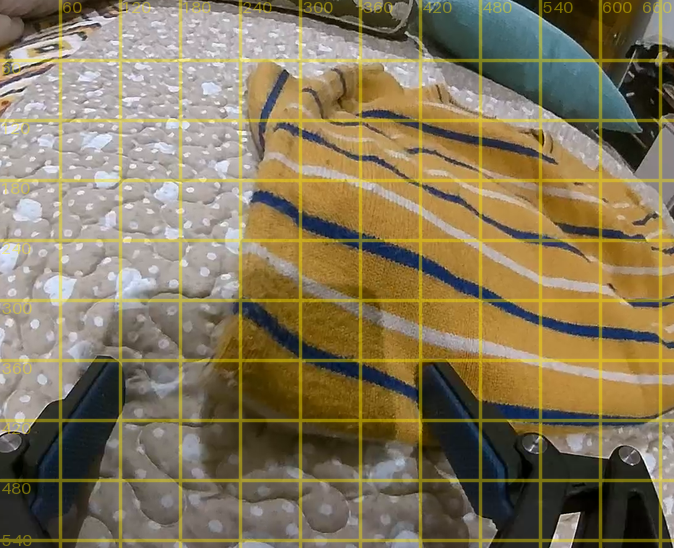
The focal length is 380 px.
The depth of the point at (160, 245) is 13.4cm.
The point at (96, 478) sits 7.6cm from the camera.
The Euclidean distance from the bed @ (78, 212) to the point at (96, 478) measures 10.7cm.
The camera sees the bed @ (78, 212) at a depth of 13.0cm.
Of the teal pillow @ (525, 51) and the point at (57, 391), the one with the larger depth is the teal pillow @ (525, 51).
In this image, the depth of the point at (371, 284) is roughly 12.0cm.
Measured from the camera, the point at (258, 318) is 10.1cm away.
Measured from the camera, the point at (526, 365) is 12.7cm away.
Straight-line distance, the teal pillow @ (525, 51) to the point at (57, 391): 63.4cm.
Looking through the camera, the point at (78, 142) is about 15.5cm away.
